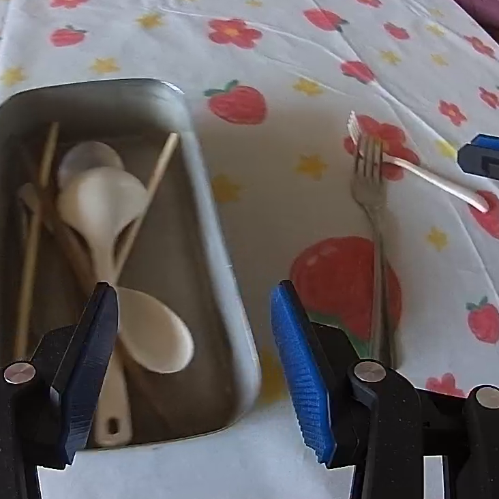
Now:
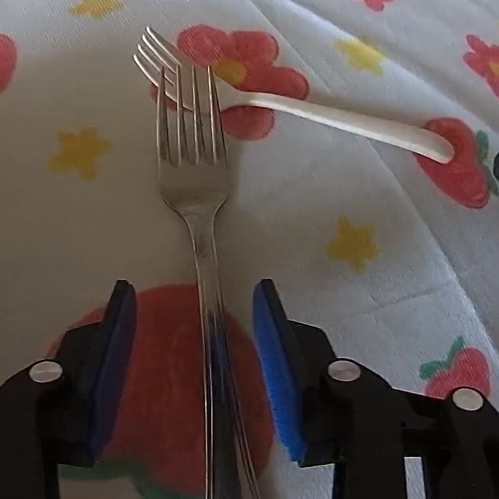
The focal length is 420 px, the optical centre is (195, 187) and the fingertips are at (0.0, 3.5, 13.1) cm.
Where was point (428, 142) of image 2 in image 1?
[477, 199]
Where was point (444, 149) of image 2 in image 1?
[484, 205]
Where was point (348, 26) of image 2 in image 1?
[440, 131]
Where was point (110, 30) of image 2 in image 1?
[318, 105]
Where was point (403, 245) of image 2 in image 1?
[460, 245]
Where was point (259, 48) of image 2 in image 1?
[395, 135]
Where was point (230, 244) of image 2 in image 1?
[383, 225]
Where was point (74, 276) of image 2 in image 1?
[311, 224]
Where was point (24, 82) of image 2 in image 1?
[273, 121]
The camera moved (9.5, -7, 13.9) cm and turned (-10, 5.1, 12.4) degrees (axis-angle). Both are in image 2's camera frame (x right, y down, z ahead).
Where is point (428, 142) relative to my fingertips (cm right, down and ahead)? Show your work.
In image 1: (477, 199)
Lens distortion: too large to triangulate
Depth ≈ 16.8 cm
Right of the camera ≈ 10.5 cm
Down from the camera ≈ -2.1 cm
From the fingertips = (right, down, depth) - fingertips = (10.5, -2.1, 16.8) - (0.0, 3.5, 13.1) = (10.5, -5.6, 3.7) cm
Between the fingers? no
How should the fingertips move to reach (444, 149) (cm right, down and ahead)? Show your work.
In image 1: (484, 205)
Lens distortion: too large to triangulate
Depth ≈ 16.7 cm
Right of the camera ≈ 11.4 cm
Down from the camera ≈ -1.8 cm
From the fingertips = (right, down, depth) - fingertips = (11.4, -1.8, 16.7) - (0.0, 3.5, 13.1) = (11.4, -5.3, 3.6) cm
Between the fingers? no
